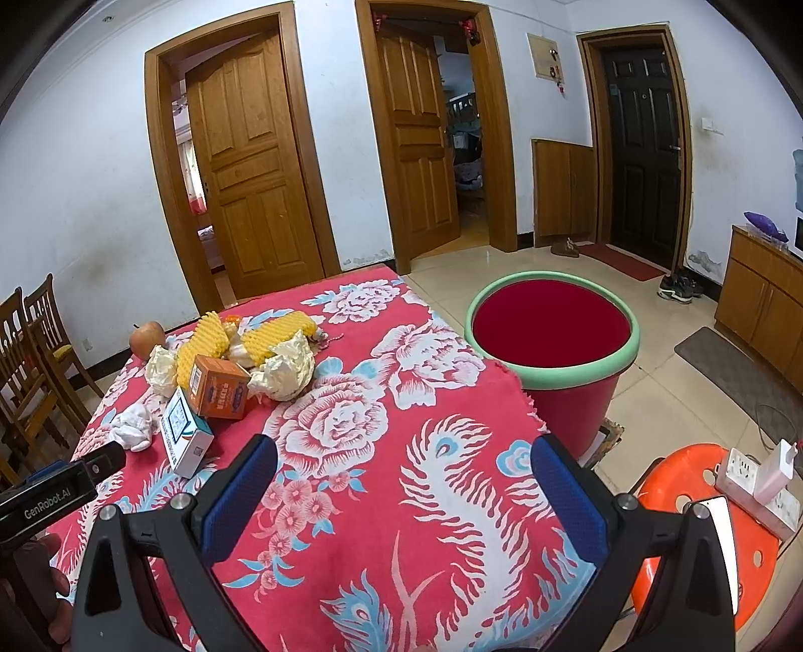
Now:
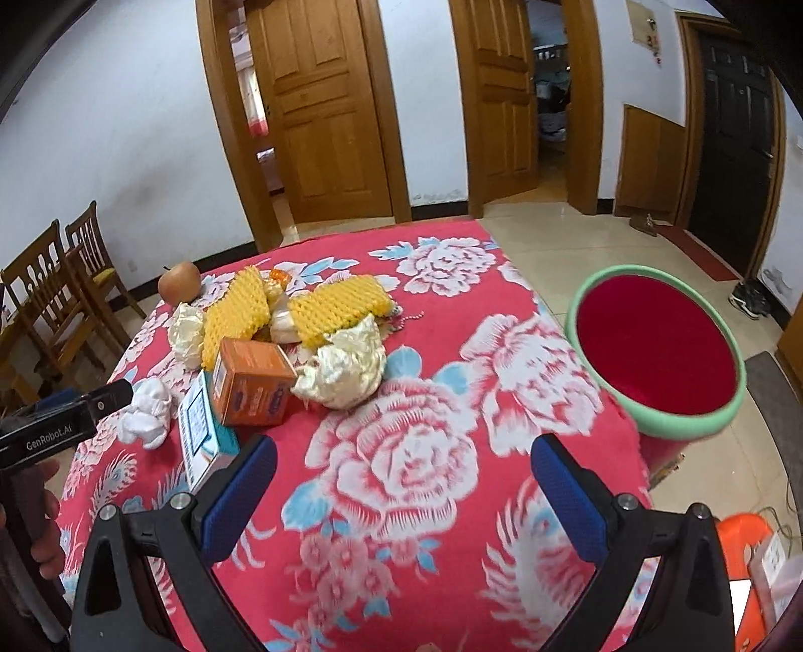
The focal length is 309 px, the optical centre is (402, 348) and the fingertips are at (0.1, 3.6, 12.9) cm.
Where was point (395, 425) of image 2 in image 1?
[325, 404]
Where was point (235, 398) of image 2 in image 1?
[208, 392]
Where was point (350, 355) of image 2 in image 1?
[288, 359]
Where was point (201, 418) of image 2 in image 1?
[181, 415]
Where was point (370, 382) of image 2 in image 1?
[304, 376]
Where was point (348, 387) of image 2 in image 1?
[288, 379]
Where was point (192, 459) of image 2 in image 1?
[174, 446]
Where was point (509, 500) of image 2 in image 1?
[414, 435]
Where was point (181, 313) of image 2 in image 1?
[157, 353]
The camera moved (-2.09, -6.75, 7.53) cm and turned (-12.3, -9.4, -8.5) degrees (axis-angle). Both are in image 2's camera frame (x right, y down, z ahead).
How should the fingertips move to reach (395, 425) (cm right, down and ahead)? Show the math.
Match in image 1: (325, 404)
Lens distortion: small
With the camera's turn undone = (325, 404) rotated by (12.3, 9.4, 8.5) degrees = (376, 329)
Disparity in y = 329 - 425 = -96 px
Pixels from centre = 329 - 348 = -19 px
Depth = (focal length × move down - pixels from centre × move ahead) / disparity = (309 × (-6.75) - (-19) × 7.53) / (-96) = (-2085.75 - (-143.07)) / (-96) = -1942.68 / (-96) = 20.2 cm
Right of the camera ≈ -0.4 cm
Down from the camera ≈ 5.2 cm
Offset = (right, down, depth) - fingertips = (-0.4, 5.2, 20.2) - (0.1, 3.6, 12.9) = (-0.5, 1.6, 7.3) cm
Would closing now pinch that exact spot? no
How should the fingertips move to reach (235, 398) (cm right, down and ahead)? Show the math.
Match in image 1: (208, 392)
Lens distortion: significant, but it mostly cancels in the depth
With the camera's turn undone = (208, 392) rotated by (12.3, 9.4, 8.5) degrees = (273, 301)
Disparity in y = 301 - 398 = -97 px
Pixels from centre = 301 - 348 = -47 px
Depth = (focal length × move down - pixels from centre × move ahead) / disparity = (309 × (-6.75) - (-47) × 7.53) / (-97) = (-2085.75 - (-353.91)) / (-97) = -1731.84 / (-97) = 17.9 cm
Right of the camera ≈ -10.9 cm
Down from the camera ≈ 3.2 cm
Offset = (right, down, depth) - fingertips = (-10.9, 3.2, 17.9) - (0.1, 3.6, 12.9) = (-11.0, -0.4, 5.0) cm
Would closing now pinch that exact spot? no
